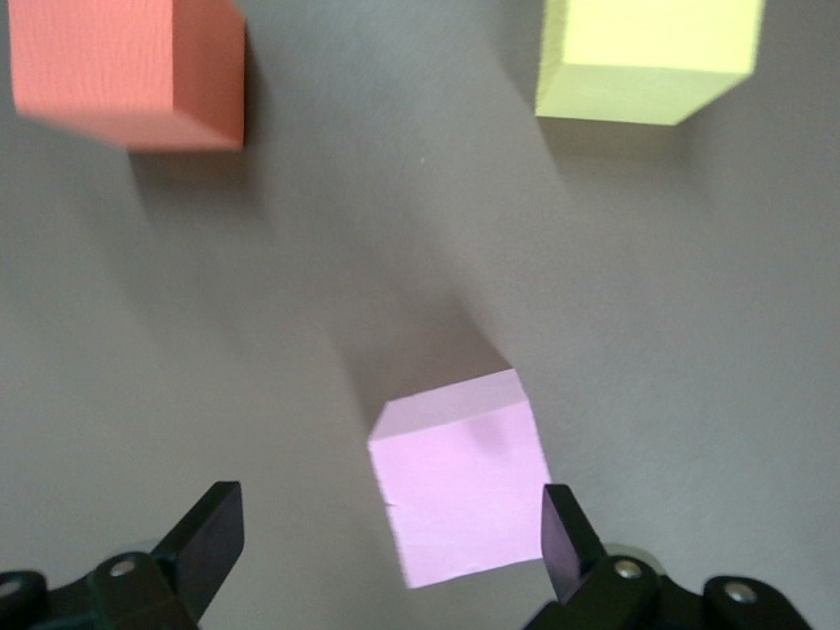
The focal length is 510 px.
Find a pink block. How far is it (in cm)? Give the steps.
Location: (456, 452)
Endpoints: (385, 501), (544, 458)
Size in pixels = √((544 - 385)² + (501 - 458)²) = 165 px
Physical size ≈ 5.8 cm
Depth = focal length · physical size / size in pixels = 510 · 5.8 / 165 = 17.9 cm
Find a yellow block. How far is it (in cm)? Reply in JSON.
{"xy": [649, 62], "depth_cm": 16.6}
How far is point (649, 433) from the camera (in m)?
0.24
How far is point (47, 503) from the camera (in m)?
0.26
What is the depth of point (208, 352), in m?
0.25
